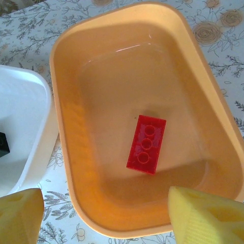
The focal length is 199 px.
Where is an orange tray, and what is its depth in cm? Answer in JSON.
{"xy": [91, 76], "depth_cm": 29.1}
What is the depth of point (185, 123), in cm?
24.5
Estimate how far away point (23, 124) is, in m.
0.29
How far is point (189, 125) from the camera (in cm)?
24.4
